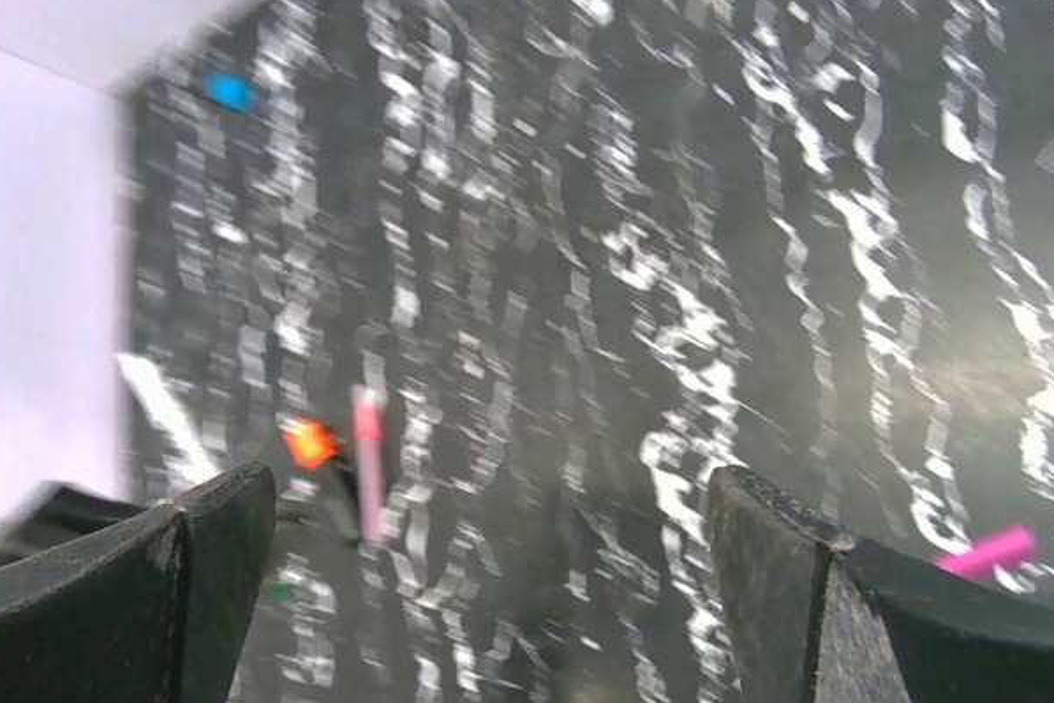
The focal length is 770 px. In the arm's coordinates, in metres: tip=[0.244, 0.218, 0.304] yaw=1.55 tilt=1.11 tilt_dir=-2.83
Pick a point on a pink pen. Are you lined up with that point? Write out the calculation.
Pink pen: pixel (363, 397)
Where the gripper would land, going straight down: (823, 490)
Error right in the image ≈ -0.330 m
Error up in the image ≈ 0.075 m
Image right, in the arm's axes = (cos(yaw), sin(yaw)) = (cos(1.55), sin(1.55)) = (0.021, 1.000)
Image up, in the arm's axes = (-sin(yaw), cos(yaw)) = (-1.000, 0.021)
Move = error right × image right + error up × image up = -0.330 × (0.021, 1.000) + 0.075 × (-1.000, 0.021) = (-0.082, -0.328) m
Target = tip + move = (0.244, 0.218) + (-0.082, -0.328) = (0.162, -0.110) m
Length of the move = √((-0.082)² + (-0.328)²) = 0.338 m
Lined up (within 0.02 m)? 0.338 ≥ 0.02, so no
